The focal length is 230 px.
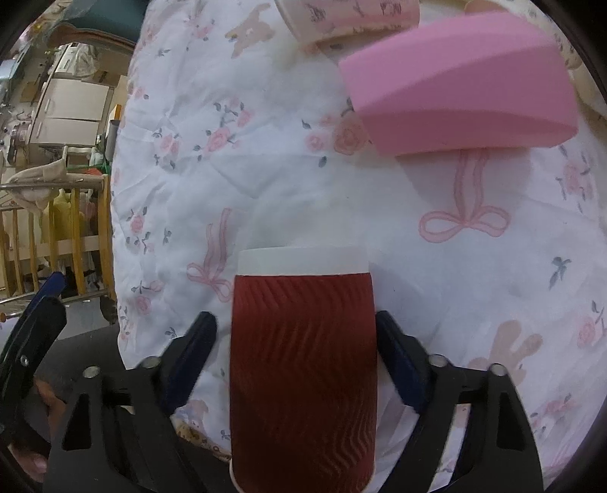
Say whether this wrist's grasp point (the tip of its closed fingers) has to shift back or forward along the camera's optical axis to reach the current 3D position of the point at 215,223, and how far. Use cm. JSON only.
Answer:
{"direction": "forward", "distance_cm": 2.7}

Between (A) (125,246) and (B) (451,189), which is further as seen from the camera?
(A) (125,246)

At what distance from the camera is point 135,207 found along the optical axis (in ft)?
0.655

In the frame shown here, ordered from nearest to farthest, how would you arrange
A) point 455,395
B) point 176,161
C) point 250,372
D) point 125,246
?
point 455,395
point 250,372
point 176,161
point 125,246

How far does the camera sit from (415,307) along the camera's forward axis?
0.106 metres

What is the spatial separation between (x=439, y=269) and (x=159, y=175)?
9.12 inches

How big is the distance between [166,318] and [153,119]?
0.207 m

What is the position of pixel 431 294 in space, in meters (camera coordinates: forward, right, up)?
(0.101, 0.069, -0.021)

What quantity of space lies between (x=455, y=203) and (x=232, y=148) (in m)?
0.140

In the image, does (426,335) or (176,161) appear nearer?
(426,335)

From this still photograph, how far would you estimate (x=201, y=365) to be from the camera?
3.55 inches

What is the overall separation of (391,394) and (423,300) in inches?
2.44

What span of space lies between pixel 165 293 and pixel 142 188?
0.109 metres

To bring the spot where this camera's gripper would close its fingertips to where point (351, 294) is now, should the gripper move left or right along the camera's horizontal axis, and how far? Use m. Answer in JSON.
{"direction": "right", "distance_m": 0.020}

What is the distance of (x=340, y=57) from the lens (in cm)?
10.5

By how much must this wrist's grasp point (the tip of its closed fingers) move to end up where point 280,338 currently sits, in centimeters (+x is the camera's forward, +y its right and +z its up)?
(-5.0, -0.6, 0.6)

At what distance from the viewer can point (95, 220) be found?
1.132 metres

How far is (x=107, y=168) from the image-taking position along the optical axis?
1206mm

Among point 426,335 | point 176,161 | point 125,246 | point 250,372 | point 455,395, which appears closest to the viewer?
point 455,395

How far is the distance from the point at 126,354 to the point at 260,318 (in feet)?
0.825

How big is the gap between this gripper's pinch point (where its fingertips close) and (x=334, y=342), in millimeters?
53

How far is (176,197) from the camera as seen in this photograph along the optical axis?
0.176 m

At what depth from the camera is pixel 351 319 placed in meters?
0.082

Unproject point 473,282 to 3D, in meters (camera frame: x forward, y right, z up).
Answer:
(0.090, 0.089, -0.015)

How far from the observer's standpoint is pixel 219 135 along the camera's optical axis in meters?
0.150

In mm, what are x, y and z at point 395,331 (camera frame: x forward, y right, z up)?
(89, 43, -34)
